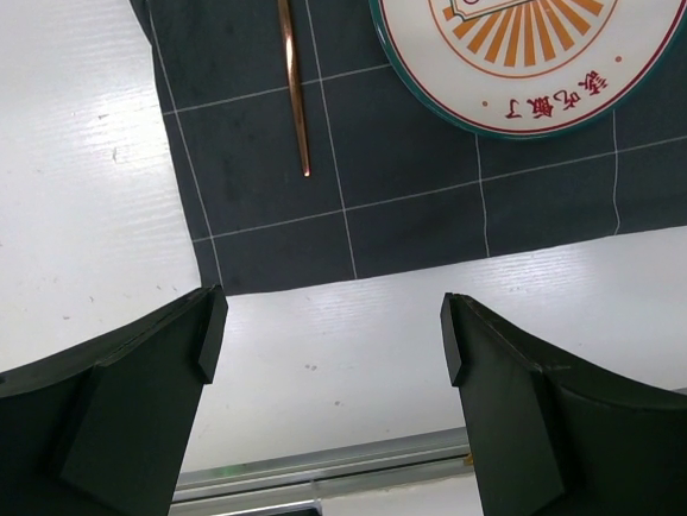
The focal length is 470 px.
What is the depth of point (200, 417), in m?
0.384
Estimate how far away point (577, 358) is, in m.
0.092
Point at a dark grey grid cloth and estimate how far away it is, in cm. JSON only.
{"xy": [409, 192], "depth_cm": 32.8}
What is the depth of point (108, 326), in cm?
35.4
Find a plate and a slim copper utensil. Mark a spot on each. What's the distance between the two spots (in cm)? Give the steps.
Plate: at (514, 48), depth ≈ 29.8 cm
Slim copper utensil: at (287, 30), depth ≈ 29.1 cm
Gap across the image ≈ 14.5 cm
Depth gap = 29.8 - 29.1 = 0.7 cm
Total distance = √(gap across the image² + depth gap²) = √(14.5² + 0.7²) = 14.5 cm
